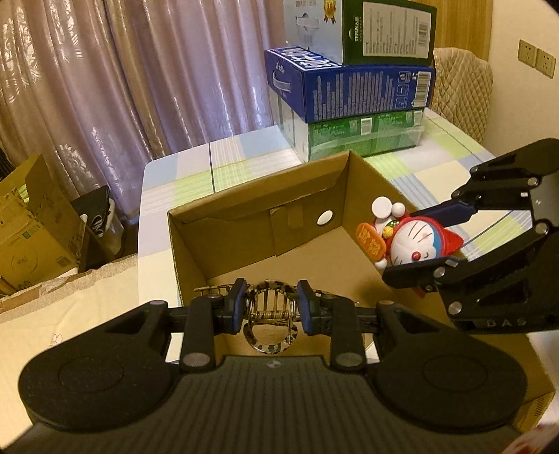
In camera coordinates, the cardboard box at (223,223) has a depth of 276 mm.
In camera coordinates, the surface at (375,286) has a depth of 301 mm.
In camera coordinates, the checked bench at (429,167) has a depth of 451 mm.
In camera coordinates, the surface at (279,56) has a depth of 413 mm.
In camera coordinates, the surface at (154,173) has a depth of 522 mm.
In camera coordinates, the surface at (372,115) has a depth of 417 mm.
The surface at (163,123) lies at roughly 1226 mm from the camera.
